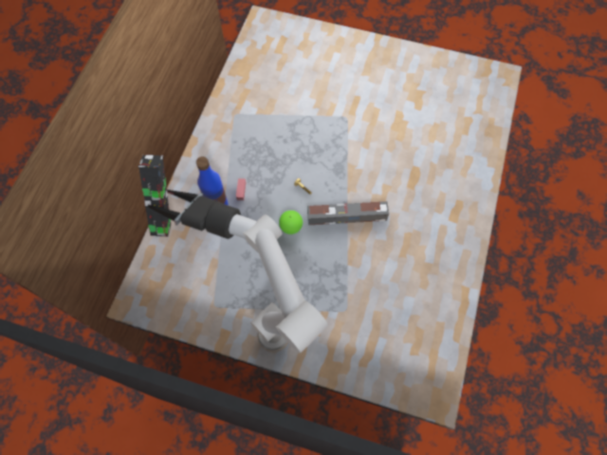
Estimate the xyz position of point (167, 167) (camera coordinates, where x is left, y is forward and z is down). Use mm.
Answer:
(463, 1798, -205)

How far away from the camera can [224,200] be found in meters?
1.412

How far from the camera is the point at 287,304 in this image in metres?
0.900

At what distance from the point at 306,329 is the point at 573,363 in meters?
1.577

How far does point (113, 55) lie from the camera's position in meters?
1.303

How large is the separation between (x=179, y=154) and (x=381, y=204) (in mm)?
818

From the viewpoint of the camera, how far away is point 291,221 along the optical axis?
137.8 cm

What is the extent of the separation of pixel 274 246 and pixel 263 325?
18.4 cm

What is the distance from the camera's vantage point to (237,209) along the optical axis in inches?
46.02

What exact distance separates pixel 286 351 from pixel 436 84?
3.045ft

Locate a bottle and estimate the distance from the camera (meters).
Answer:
(210, 182), 1.308 meters

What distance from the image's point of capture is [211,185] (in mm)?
1317

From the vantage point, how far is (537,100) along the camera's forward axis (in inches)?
98.15

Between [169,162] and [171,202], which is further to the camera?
[169,162]

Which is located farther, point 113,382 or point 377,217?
point 113,382

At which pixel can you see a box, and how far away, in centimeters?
[347, 212], 140.3 centimeters

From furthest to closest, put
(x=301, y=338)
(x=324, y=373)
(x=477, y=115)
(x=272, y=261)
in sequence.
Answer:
(x=477, y=115)
(x=324, y=373)
(x=272, y=261)
(x=301, y=338)

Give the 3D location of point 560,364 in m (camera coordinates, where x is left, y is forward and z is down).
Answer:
(-0.971, 2.000, 0.519)

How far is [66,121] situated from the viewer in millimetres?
1196
